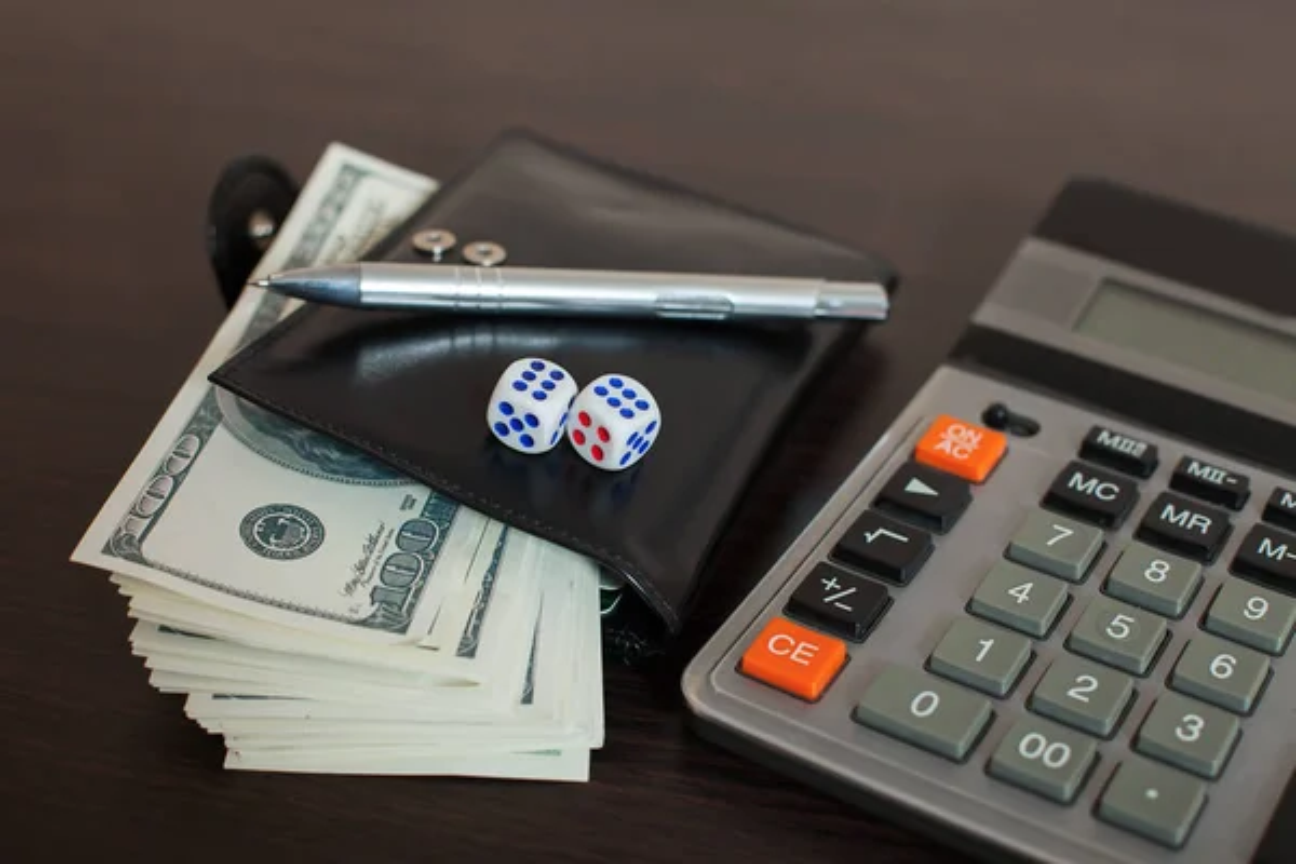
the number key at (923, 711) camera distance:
47.6cm
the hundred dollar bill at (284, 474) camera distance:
52.0cm
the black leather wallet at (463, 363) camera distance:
53.3cm
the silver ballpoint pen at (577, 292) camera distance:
55.1cm
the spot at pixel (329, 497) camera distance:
51.6cm
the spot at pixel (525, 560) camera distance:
51.0cm
